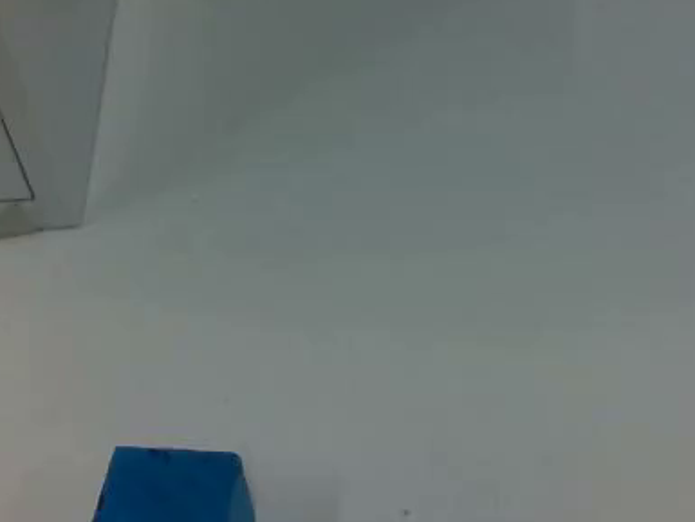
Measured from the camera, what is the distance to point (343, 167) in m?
0.596

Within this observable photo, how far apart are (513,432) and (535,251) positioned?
109 mm

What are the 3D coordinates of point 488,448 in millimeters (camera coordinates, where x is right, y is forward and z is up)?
(60, 465, -80)

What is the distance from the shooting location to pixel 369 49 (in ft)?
2.189

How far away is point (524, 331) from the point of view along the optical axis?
508 mm

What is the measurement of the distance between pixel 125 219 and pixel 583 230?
9.27 inches

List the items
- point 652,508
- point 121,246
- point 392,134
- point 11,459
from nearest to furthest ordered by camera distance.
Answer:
point 652,508, point 11,459, point 121,246, point 392,134

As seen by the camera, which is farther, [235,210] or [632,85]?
[632,85]

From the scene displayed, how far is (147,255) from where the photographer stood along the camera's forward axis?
0.558 m

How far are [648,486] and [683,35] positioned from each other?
31.6 centimetres

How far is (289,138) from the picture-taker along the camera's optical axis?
24.22 inches

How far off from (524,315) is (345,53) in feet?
0.747

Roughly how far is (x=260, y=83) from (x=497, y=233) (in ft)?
0.596

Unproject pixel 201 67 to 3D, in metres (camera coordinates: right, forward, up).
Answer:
(-0.087, 0.665, 0.114)

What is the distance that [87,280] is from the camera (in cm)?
54.9

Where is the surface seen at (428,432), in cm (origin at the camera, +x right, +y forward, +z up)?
(3.5, 47.3, -7.4)

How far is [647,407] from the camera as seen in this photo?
1.556 feet

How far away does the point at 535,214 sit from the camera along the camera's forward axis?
562 mm

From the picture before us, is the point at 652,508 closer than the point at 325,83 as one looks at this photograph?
Yes

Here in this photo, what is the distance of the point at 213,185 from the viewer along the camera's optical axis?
592 millimetres

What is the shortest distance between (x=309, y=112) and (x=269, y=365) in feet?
0.599

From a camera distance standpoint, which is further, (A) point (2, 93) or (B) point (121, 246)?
(B) point (121, 246)

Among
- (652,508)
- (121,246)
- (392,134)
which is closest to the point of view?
(652,508)
